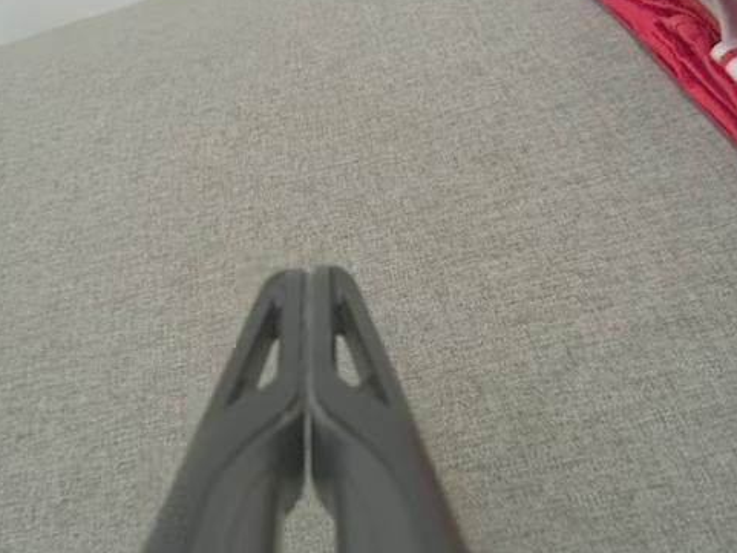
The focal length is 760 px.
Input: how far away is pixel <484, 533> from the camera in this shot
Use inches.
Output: 6.6 inches
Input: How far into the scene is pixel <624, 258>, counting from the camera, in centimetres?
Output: 20.4 centimetres
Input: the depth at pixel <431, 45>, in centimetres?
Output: 29.4 centimetres
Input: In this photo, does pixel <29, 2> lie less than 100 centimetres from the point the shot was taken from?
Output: Yes
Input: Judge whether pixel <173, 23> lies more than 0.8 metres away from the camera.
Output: No
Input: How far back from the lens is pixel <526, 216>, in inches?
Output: 8.7 inches
